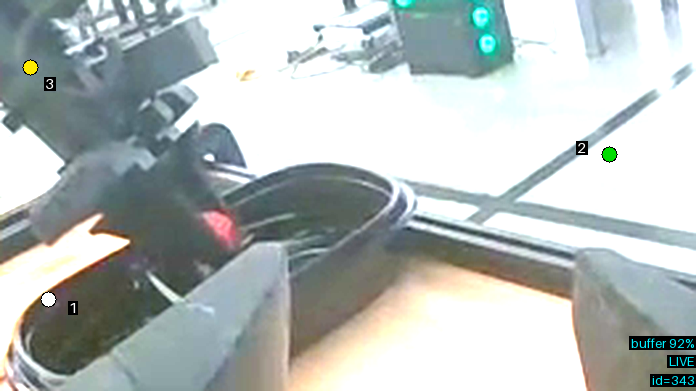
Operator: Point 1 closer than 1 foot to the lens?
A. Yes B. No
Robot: B. No
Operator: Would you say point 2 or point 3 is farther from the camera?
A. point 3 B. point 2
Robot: B. point 2
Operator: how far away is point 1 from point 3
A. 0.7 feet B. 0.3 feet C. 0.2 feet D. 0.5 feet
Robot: D. 0.5 feet
